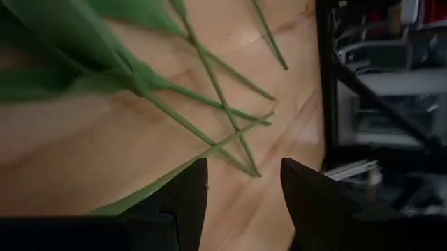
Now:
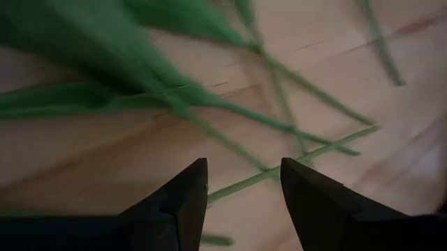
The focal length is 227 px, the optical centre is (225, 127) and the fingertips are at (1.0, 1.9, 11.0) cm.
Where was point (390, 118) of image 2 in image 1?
[284, 95]
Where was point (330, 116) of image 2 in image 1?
[248, 94]
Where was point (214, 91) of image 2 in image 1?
[161, 75]
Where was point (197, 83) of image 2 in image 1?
[148, 67]
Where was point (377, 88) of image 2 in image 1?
[273, 72]
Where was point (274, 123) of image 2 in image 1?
[211, 102]
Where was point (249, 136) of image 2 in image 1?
[193, 114]
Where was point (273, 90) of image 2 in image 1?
[205, 74]
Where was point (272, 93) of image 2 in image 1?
[203, 76]
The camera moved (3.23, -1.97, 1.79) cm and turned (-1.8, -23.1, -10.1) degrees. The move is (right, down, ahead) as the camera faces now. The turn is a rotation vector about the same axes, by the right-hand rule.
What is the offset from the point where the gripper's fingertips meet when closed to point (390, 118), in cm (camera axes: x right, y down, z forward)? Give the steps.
In image 1: (284, 95)
Lens distortion: small, but there's too little parallax to triangulate reliably
Estimated depth ≈ 25.0 cm
Right of the camera ≈ 18.5 cm
Down from the camera ≈ -1.0 cm
From the fingertips = (right, down, depth) - fingertips = (18.5, -1.0, 25.0) - (1.0, 1.9, 11.0) = (17.5, -2.9, 14.0) cm
If I closed now, would that point be between the fingertips? no
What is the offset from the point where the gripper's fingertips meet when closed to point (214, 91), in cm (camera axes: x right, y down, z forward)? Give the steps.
In image 1: (161, 75)
Lens distortion: small
With the camera's turn undone = (161, 75) rotated by (1.8, 23.1, 10.1) degrees = (264, 66)
Disparity in x = 264 - 214 = 50 px
Pixels from centre = 264 - 225 = 39 px
Depth = (focal length · move right - pixels from centre · move ahead) / disparity = (227 · 3.23 - 39 · 1.79) / 50 = (733.21 - 69.81) / 50 = 663.4 / 50 = 13.3 cm
Right of the camera = (x - centre x) · depth / focal length = (214 - 225) · 13.3 / 227 = -0.6 cm
Down from the camera = (y - centre y) · depth / focal length = (91 - 127) · 13.3 / 227 = -2.1 cm
From the fingertips = (right, down, depth) - fingertips = (-0.6, -2.1, 13.3) - (1.0, 1.9, 11.0) = (-1.6, -4.0, 2.3) cm
If I closed now, would that point be between the fingertips? no
